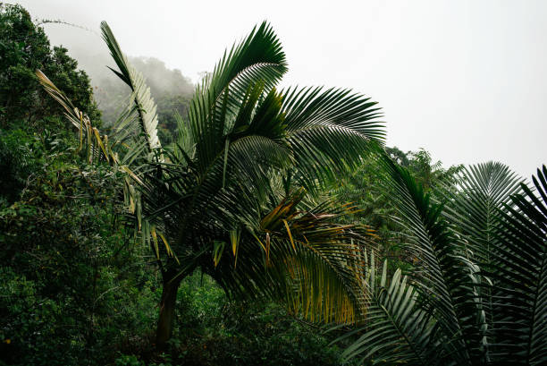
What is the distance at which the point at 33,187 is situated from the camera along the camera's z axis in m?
2.71

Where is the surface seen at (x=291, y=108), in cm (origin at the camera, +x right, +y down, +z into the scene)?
(17, -69, 296)

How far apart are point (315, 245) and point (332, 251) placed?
17 centimetres

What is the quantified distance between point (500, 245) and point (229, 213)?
90.5 inches

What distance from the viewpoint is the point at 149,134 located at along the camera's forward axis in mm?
3713

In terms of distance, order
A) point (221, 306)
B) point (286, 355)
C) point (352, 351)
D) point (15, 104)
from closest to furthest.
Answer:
point (352, 351) → point (286, 355) → point (221, 306) → point (15, 104)

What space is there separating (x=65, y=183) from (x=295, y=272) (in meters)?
2.07

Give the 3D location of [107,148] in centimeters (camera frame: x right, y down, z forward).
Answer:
(-133, -28, 255)

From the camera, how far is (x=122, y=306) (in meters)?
4.93

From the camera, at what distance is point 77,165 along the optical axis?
2.67 meters

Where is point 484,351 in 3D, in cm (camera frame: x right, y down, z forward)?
(138, 110, 208)

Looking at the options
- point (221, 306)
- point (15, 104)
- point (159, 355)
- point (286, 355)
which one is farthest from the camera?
point (15, 104)

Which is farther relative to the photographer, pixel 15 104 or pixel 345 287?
pixel 15 104

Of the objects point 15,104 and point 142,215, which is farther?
point 15,104

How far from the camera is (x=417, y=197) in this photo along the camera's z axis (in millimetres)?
2398

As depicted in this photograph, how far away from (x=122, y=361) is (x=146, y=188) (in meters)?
1.51

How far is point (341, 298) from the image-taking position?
2.54 metres

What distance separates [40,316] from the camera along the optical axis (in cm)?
323

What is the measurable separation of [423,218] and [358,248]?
55 cm

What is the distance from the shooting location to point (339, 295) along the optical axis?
2.54m

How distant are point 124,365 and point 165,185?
1.59 meters

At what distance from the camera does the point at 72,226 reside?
2.86 m

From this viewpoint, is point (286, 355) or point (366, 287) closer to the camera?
point (366, 287)
